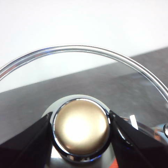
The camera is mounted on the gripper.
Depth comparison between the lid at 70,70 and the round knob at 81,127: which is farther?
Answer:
My answer is the lid.
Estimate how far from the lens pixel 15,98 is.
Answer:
734 mm or so.
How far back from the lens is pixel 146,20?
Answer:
Pixel 146,20 sits about 846 mm away.
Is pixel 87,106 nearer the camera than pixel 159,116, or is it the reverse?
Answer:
Pixel 87,106 is the nearer one.
